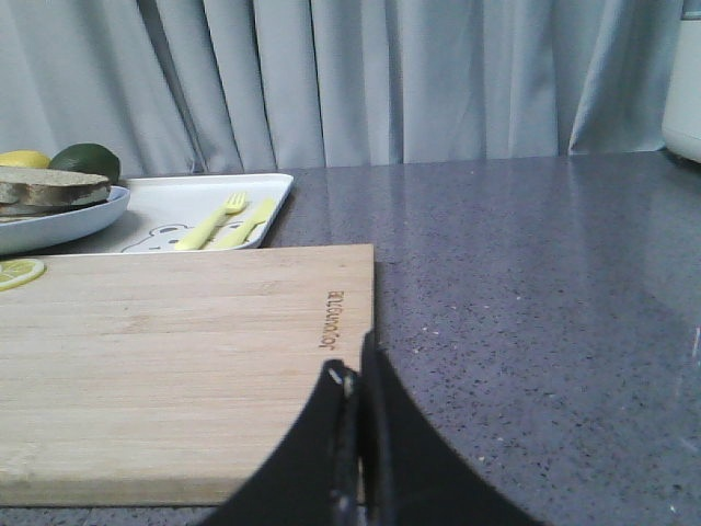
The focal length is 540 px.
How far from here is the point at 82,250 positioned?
490 millimetres

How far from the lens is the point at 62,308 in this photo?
353 millimetres

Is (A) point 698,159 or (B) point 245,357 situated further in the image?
(A) point 698,159

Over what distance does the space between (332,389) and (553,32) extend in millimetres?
708

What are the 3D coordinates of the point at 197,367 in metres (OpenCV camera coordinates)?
(-0.077, 0.060, 0.279)

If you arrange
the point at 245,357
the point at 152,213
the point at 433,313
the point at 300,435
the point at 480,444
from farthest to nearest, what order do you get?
the point at 152,213
the point at 433,313
the point at 245,357
the point at 480,444
the point at 300,435

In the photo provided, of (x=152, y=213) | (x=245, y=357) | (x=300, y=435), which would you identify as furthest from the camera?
(x=152, y=213)

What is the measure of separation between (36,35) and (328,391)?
0.81 m

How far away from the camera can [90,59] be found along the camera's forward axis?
73.5 cm

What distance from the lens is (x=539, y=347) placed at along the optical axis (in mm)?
307

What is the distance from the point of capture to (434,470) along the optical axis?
72mm

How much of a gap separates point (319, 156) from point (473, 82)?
0.23 meters

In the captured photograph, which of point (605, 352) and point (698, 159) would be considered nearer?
point (605, 352)

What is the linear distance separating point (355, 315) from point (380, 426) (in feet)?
0.78

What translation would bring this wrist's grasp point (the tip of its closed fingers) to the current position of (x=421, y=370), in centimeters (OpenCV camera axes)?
(3.7, 3.3, 17.6)

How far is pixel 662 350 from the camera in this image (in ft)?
0.98

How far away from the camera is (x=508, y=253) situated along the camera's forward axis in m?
0.44

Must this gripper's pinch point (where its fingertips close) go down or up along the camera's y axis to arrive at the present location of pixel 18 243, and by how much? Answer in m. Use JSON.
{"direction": "up", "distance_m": 0.037}

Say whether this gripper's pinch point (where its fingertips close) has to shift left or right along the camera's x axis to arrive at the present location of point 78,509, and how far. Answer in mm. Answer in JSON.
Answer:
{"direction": "left", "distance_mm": 111}

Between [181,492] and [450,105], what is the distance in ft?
2.06

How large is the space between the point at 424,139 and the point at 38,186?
1.576ft

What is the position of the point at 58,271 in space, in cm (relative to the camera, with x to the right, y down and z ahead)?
(-22.0, 1.6, 41.4)

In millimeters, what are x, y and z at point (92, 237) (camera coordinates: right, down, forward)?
(-247, -13, 527)

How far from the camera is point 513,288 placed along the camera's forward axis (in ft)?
1.24

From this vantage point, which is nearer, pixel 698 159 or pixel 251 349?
pixel 251 349

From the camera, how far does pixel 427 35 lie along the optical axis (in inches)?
26.89

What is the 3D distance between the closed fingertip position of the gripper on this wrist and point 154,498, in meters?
0.14
